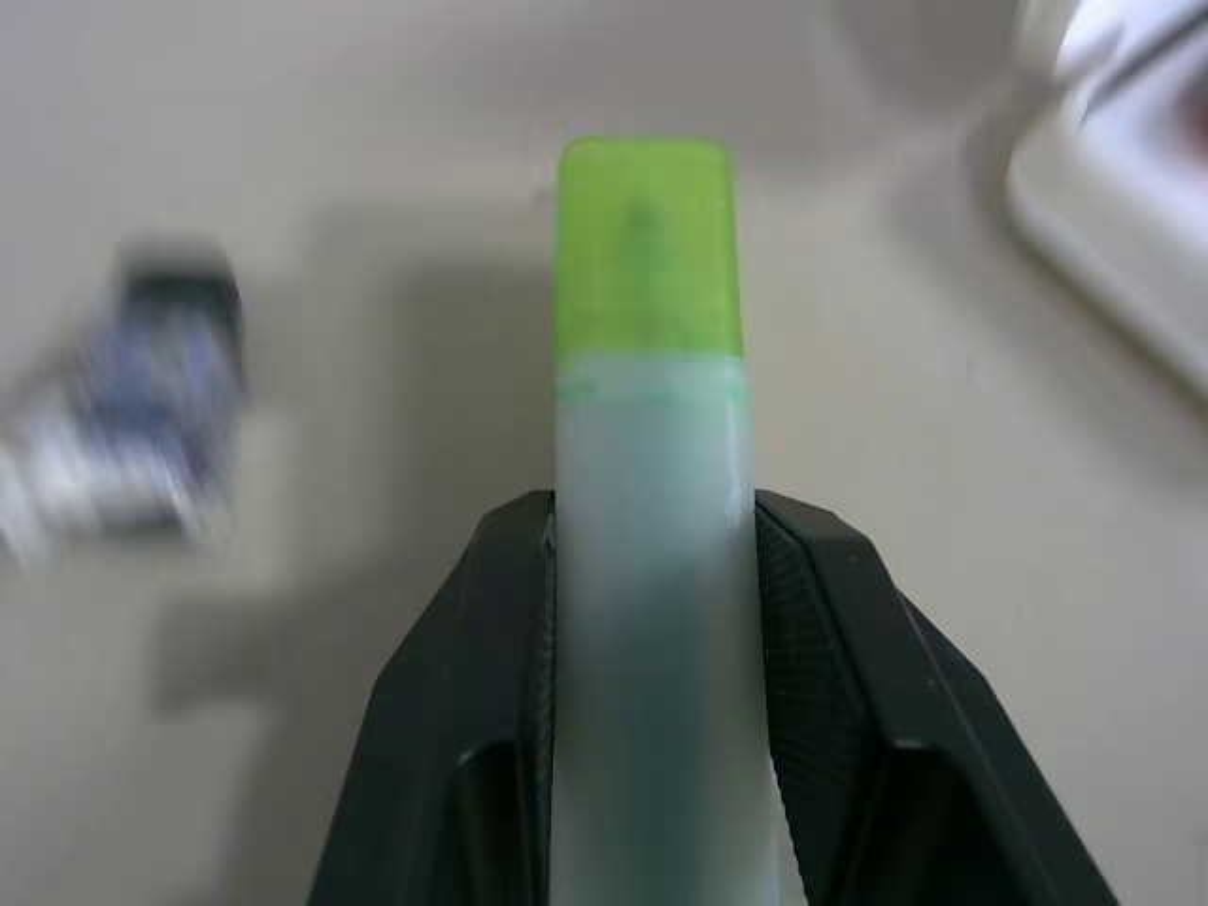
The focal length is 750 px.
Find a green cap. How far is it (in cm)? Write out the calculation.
Location: (648, 255)
Edge pixels: (557, 247), (735, 247)
Apparent size = 735 − 557 = 178 px
Actual size ≈ 2.4 cm
Depth = focal length × actual size / apparent size = 750 × 2.4 / 178 = 10.1 cm
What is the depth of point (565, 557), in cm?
8.7
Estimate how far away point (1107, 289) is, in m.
0.131
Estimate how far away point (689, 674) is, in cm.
8.1
